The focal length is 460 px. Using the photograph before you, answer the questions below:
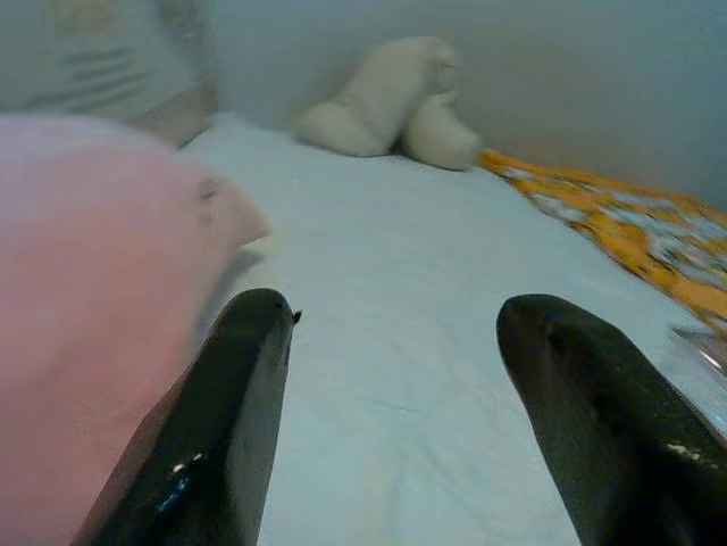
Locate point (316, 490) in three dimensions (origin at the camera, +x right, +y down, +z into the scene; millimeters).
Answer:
(-29, 136, 284)

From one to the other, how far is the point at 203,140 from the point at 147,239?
757 millimetres

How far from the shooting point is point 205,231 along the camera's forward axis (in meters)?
0.35

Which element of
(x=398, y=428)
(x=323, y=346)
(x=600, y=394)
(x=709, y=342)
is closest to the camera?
(x=600, y=394)

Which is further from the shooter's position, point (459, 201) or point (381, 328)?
point (459, 201)

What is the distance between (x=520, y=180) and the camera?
1195mm

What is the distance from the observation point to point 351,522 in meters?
0.27

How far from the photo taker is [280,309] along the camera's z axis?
9.0 cm

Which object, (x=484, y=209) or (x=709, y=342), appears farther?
(x=484, y=209)

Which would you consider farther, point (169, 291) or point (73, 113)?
point (73, 113)

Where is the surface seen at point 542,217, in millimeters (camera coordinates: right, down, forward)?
(378, -108, 979)

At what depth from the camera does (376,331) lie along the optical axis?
455mm

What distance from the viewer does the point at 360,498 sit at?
287mm

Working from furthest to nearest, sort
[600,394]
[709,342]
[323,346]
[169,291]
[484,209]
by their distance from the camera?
[484,209], [709,342], [323,346], [169,291], [600,394]

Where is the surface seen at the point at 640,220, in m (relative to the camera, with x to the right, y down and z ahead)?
(0.652, -0.116, 1.092)

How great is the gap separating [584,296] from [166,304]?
566 millimetres

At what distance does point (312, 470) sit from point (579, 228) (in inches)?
32.53

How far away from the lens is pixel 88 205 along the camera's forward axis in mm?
277

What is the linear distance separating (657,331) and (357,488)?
484 mm

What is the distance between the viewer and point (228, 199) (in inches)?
15.70

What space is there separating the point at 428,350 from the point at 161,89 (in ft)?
2.56

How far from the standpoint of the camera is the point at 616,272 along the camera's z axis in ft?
2.52

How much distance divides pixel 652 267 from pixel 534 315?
2.734 feet
